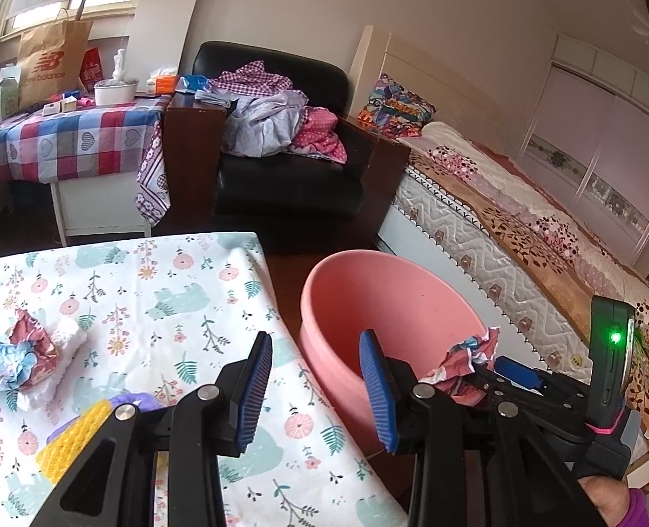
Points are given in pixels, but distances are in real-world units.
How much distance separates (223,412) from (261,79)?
1.37 m

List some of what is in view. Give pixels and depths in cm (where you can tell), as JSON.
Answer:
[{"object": "checked-cloth table", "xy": [55, 142]}, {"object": "yellow foam net", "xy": [74, 440]}, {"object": "floral-cloth table", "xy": [144, 286], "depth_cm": 25.9}, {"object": "basin", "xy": [390, 305], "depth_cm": 39.2}]

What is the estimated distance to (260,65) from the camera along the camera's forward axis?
1.08 metres

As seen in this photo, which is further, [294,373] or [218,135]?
[218,135]

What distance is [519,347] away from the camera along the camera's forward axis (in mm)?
754

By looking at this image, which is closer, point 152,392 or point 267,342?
point 267,342

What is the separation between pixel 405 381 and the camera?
0.09 meters

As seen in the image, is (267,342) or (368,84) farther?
(368,84)

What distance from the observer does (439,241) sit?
1046 mm

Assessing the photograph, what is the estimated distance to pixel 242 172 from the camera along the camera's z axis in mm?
876

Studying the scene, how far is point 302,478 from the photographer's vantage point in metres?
0.17

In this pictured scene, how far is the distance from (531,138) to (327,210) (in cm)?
292.9

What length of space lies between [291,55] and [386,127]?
643 mm

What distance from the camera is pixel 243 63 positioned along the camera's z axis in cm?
104.4

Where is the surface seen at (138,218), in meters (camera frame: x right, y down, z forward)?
(-0.643, -0.160, 0.839)

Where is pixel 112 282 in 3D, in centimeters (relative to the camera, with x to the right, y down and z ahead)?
(-22.5, 2.0, 24.5)

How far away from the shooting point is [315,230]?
1.14 metres

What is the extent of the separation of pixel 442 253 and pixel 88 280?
1.07 m
